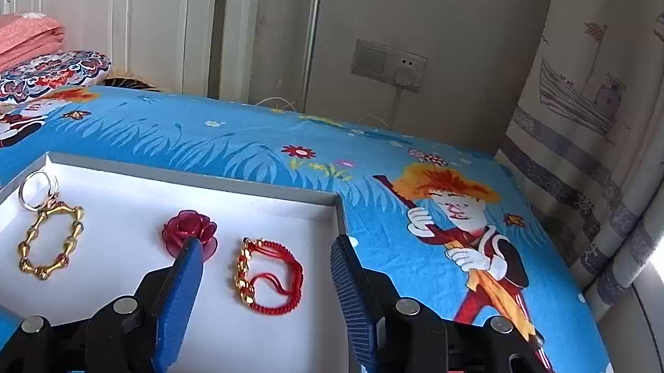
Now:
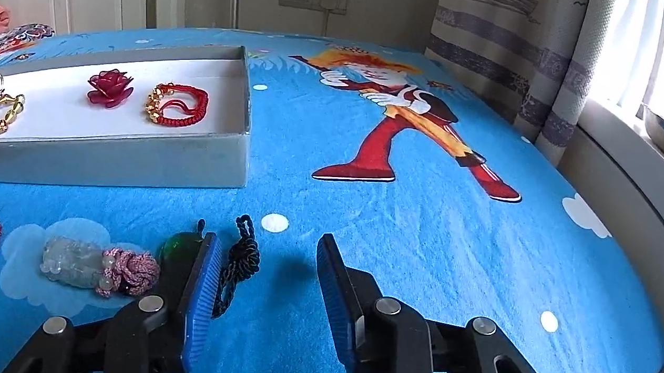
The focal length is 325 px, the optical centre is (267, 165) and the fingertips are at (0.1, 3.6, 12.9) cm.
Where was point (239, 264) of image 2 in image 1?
out of view
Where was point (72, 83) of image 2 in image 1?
[140, 201]
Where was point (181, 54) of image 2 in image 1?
[269, 192]
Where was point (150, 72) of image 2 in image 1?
[232, 203]
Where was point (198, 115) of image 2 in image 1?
[293, 301]
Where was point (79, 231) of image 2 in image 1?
out of view
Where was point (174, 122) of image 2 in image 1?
[267, 311]
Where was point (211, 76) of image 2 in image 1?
[300, 219]
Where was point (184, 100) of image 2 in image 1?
[276, 273]
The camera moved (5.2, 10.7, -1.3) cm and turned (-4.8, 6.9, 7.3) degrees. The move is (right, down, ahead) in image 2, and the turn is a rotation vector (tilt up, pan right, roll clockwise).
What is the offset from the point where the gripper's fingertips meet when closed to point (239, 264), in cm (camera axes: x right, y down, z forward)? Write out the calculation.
In image 1: out of view, so can't triangulate
Depth by eye: about 12.2 cm
Right of the camera = (x - centre x) * depth / focal length = (239 - 267) * 12.2 / 325 = -1.1 cm
Down from the camera = (y - centre y) * depth / focal length = (264 - 165) * 12.2 / 325 = 3.7 cm
Offset = (right, down, depth) - fingertips = (-1.1, 3.7, 12.2) - (0.1, 3.6, 12.9) = (-1.2, 0.1, -0.7) cm
Between the fingers? yes
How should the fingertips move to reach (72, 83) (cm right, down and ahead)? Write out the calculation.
In image 1: (140, 201)
Lens distortion: too large to triangulate
Depth by eye: about 27.1 cm
Right of the camera: about -19.1 cm
Down from the camera: about -8.1 cm
Offset = (right, down, depth) - fingertips = (-19.1, -8.1, 27.1) - (0.1, 3.6, 12.9) = (-19.2, -11.7, 14.2) cm
Between the fingers? no
